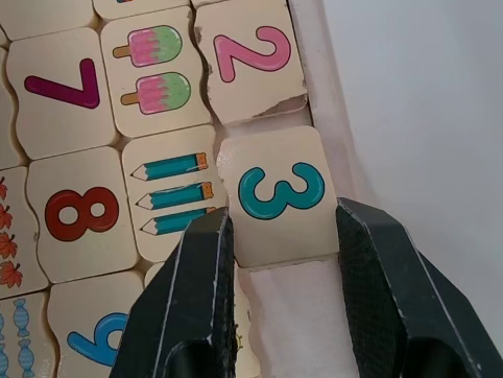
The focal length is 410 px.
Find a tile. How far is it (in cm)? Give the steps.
Pixel: (247, 46)
Opposite edges: (209, 66), (297, 48)
Apparent size = sqrt((297 - 209)**2 + (66 - 48)**2) = 90 px
True size ~ 2.6 cm
Distance from the camera = focal length * true size / apparent size = 410 * 2.6 / 90 = 11.8 cm
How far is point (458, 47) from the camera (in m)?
0.12
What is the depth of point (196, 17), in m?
0.12
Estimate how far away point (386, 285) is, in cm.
6.7
